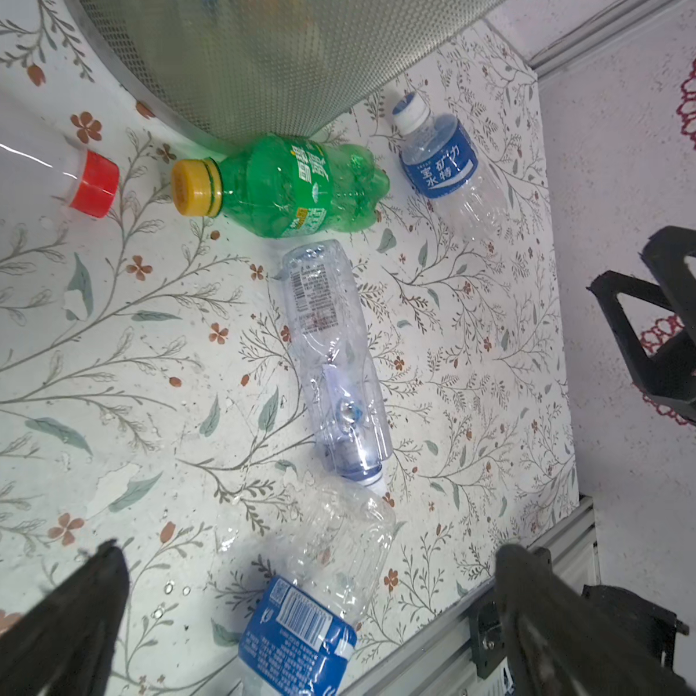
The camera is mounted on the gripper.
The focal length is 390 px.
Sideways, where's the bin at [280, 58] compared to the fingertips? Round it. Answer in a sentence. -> Lining my fingers up with the bin at [280, 58] takes a sideways move of 0.02 m to the left.
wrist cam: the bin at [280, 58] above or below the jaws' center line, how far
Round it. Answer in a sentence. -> Relative to where the jaws point in the wrist view, the bin at [280, 58] is 0.12 m up.
